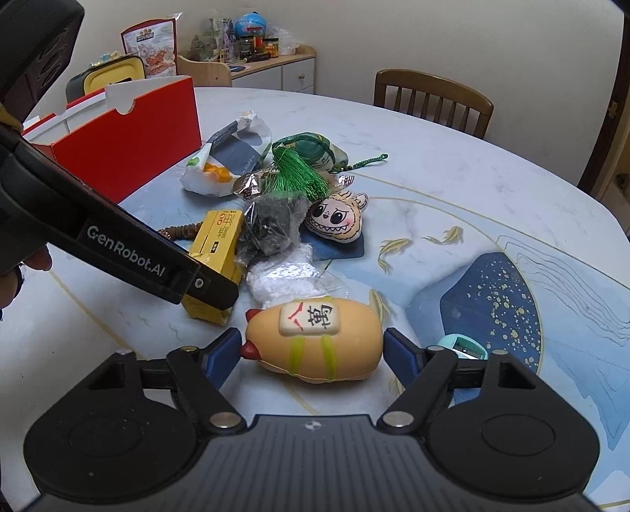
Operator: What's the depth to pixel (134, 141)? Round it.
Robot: 11 in
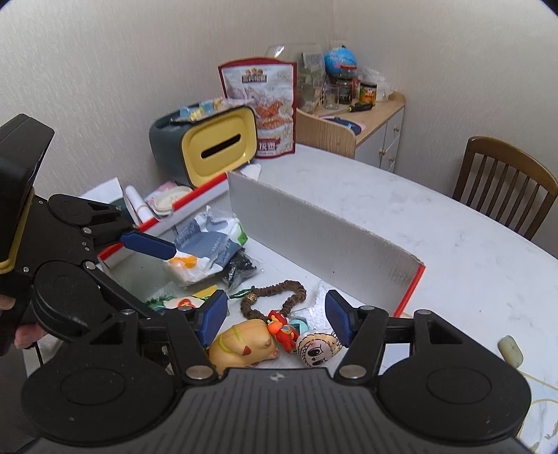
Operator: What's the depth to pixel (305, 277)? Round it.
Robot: 14 in
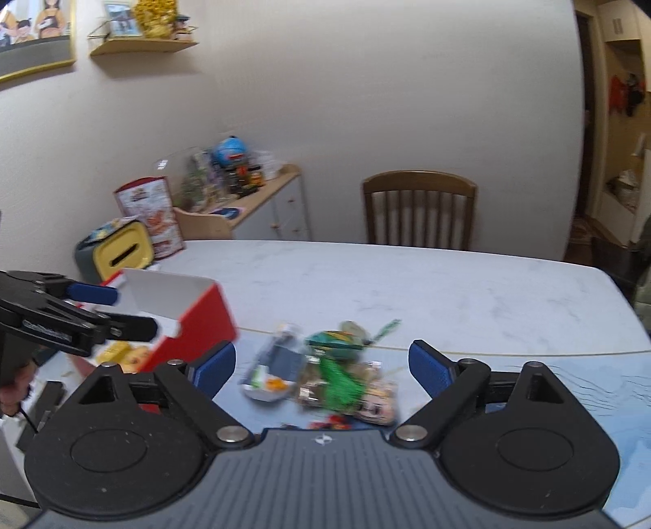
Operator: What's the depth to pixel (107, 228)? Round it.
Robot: 24 in
